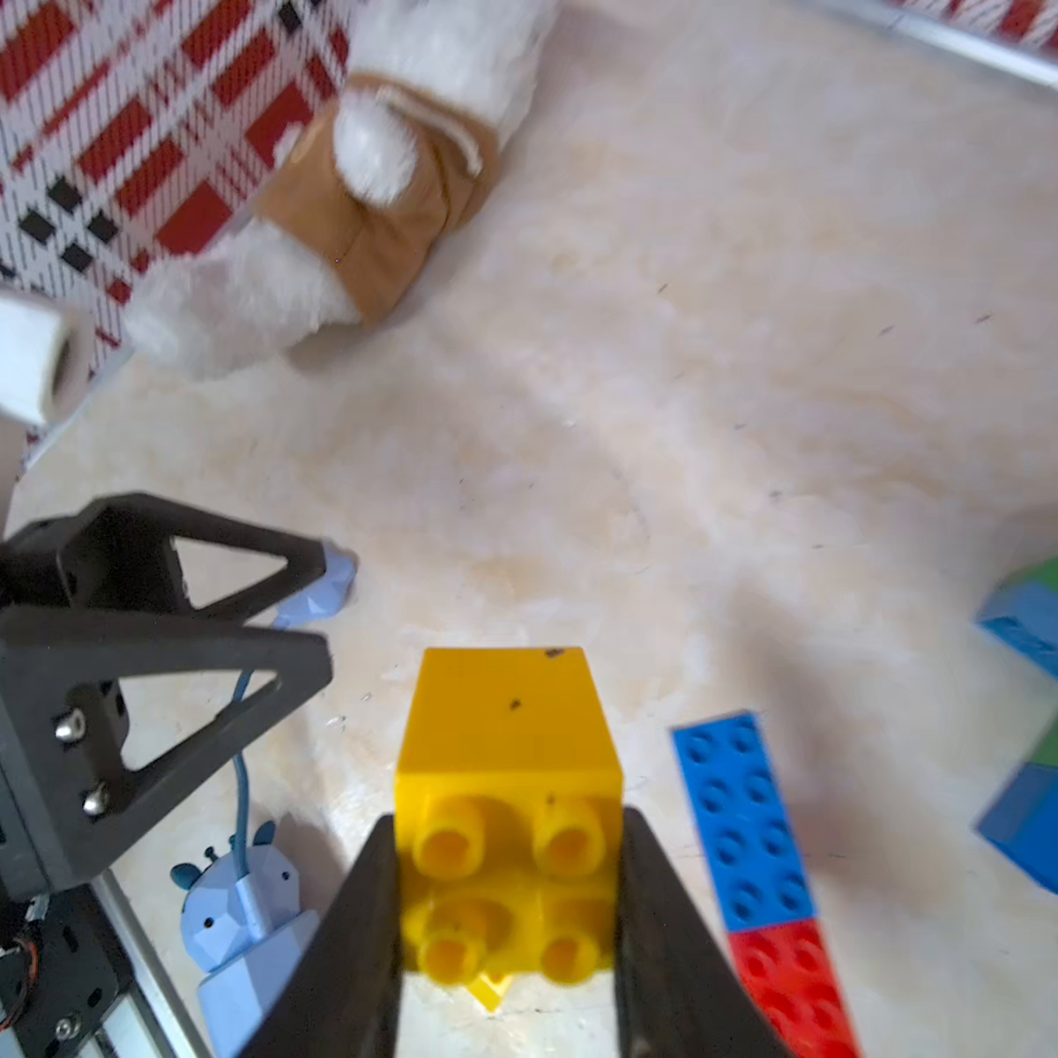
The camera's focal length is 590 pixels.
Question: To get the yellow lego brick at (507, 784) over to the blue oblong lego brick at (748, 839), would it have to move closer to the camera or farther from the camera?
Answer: Farther

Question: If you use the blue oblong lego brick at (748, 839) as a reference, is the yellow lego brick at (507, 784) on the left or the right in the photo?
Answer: Left

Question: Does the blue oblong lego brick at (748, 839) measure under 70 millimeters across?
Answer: Yes

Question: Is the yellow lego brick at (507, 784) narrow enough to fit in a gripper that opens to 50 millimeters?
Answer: Yes

